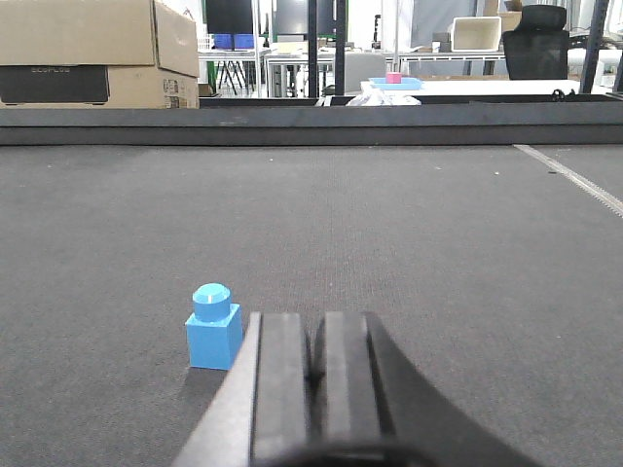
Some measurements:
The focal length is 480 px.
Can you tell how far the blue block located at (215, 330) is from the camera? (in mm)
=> The blue block located at (215, 330) sits about 356 mm away.
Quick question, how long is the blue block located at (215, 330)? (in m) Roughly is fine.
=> 0.06 m, roughly.
